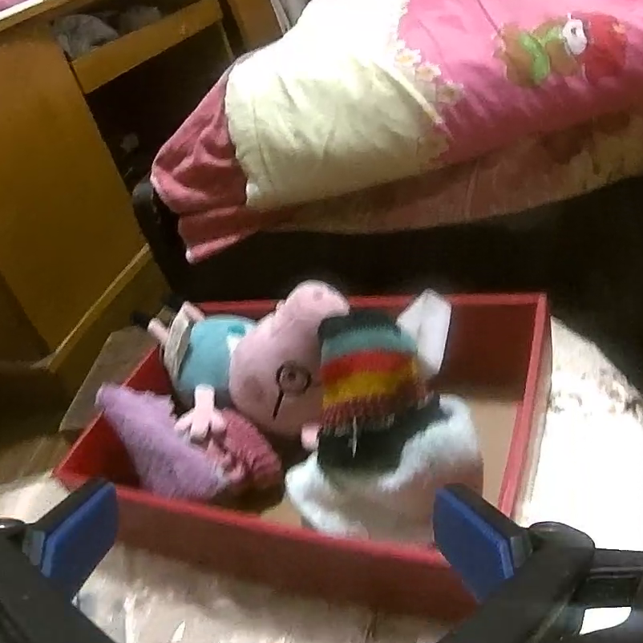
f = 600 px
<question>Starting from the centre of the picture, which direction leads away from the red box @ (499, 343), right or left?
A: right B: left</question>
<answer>B</answer>
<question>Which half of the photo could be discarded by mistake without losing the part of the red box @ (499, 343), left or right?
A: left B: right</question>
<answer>A</answer>
